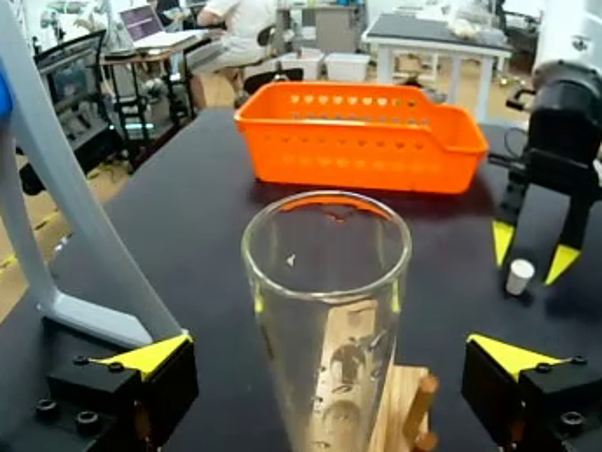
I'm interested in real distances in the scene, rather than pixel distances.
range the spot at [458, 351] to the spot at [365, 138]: 0.236 m.
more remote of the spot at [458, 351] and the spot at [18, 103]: The spot at [458, 351].
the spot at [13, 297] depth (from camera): 1.321 m.
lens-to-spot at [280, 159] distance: 0.429 m.
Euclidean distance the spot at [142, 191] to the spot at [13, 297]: 1.478 m.
